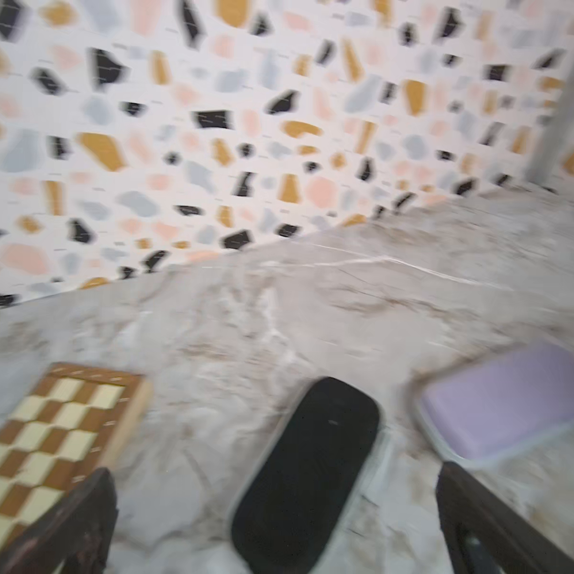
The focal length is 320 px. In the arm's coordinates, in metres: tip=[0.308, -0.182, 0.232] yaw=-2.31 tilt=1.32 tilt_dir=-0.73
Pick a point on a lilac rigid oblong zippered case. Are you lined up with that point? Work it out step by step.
Lilac rigid oblong zippered case: at (501, 405)
Spot straight below the gripper: below the picture
Offset right in the picture ≈ 0.236 m
Offset up in the picture ≈ 0.153 m
Picture right, in the arm's axes = (cos(yaw), sin(yaw)) = (cos(-2.31), sin(-2.31)) = (-0.674, -0.739)
Picture up, in the arm's axes = (-sin(yaw), cos(yaw)) = (0.739, -0.674)
Move = offset right × picture right + offset up × picture up = 0.236 × (-0.674, -0.739) + 0.153 × (0.739, -0.674) = (-0.046, -0.278) m
Goal = tip + move = (0.308, -0.182) + (-0.046, -0.278) = (0.262, -0.460) m
Distance to move = √((-0.046)² + (-0.278)²) = 0.282 m
Lined up (within 0.02 m)? 0.282 ≥ 0.02, so no
